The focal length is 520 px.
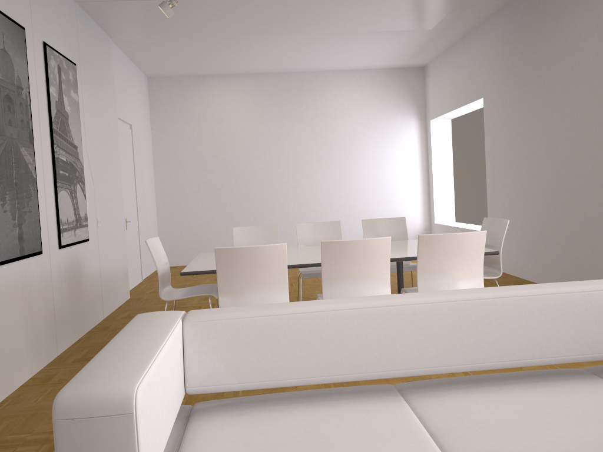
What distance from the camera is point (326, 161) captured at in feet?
32.4

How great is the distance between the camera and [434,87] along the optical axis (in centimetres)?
946

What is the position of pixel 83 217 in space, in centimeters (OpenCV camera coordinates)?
(-215, 2, 514)

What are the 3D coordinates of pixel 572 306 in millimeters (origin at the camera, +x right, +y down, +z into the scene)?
(969, 327, 1870)

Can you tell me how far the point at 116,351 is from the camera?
55.8 inches

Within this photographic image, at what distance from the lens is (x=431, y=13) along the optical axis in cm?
633

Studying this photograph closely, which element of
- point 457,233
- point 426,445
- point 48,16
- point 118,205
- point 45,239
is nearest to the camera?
point 426,445

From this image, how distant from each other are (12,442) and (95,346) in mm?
1792

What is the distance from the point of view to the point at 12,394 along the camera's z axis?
3.52 metres

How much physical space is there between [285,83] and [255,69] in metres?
0.66

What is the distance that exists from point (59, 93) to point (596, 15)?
5.03m

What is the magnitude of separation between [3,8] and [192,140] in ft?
19.4

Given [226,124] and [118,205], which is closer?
[118,205]

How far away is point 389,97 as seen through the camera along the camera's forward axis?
32.6 ft

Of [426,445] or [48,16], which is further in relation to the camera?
[48,16]

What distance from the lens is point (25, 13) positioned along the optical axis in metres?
4.12

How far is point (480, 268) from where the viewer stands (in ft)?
11.9

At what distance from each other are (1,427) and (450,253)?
2.95 m

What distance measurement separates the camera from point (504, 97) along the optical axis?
6.83 metres

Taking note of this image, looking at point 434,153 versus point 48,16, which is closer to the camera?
point 48,16

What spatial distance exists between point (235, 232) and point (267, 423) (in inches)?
151

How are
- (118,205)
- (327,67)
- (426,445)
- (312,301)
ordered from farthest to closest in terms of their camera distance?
1. (327,67)
2. (118,205)
3. (312,301)
4. (426,445)

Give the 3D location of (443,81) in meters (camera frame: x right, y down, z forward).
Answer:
(2.44, -2.30, 9.00)
